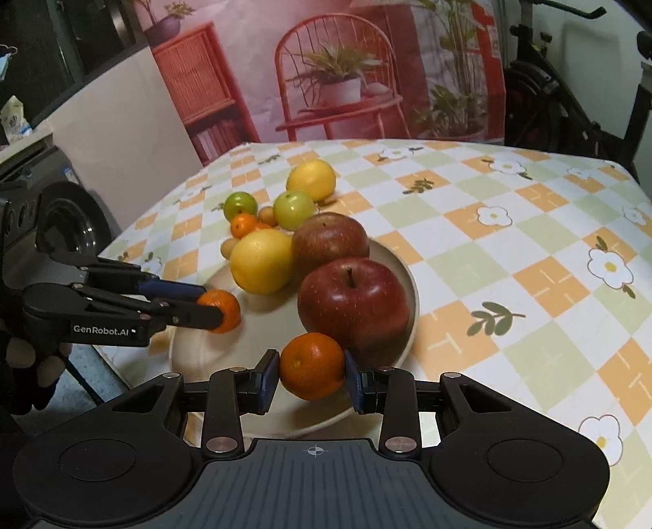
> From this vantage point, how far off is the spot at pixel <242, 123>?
It's 34.0 inches away.
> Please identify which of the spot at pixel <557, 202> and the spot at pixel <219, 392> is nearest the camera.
the spot at pixel <219, 392>
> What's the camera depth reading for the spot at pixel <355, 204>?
Somewhere near 13.9 inches.
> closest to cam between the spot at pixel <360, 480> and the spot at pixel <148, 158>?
The spot at pixel <360, 480>.
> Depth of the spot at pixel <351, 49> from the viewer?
The spot at pixel <351, 49> sits about 29.8 inches away.
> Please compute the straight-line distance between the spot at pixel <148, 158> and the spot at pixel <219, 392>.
The distance is about 53.9 inches.
